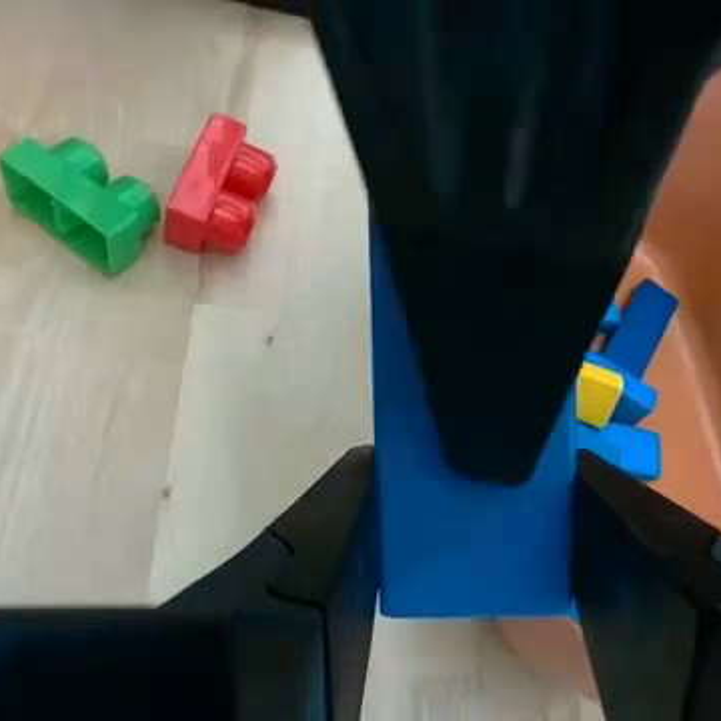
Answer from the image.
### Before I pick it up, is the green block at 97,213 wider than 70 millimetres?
No

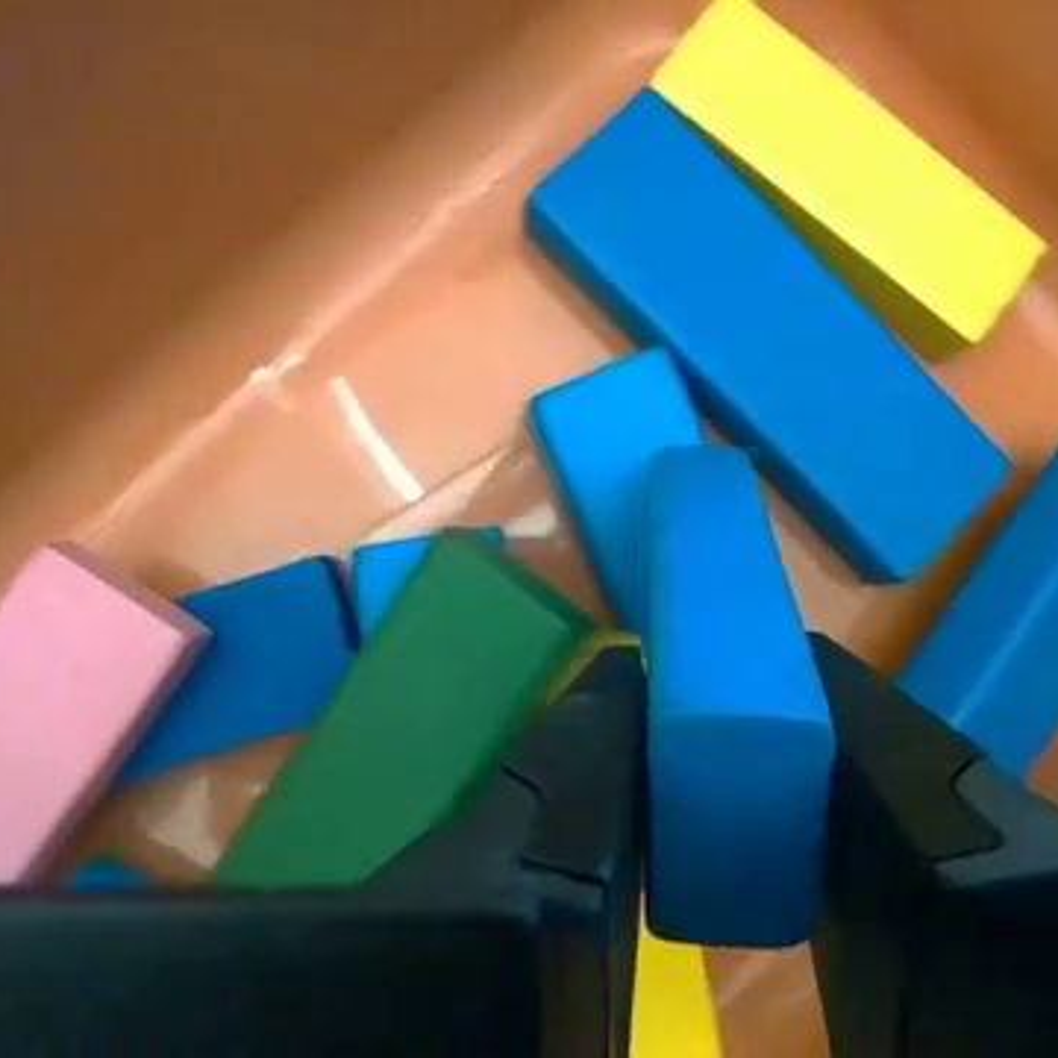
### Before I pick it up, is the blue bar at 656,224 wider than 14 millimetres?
Yes

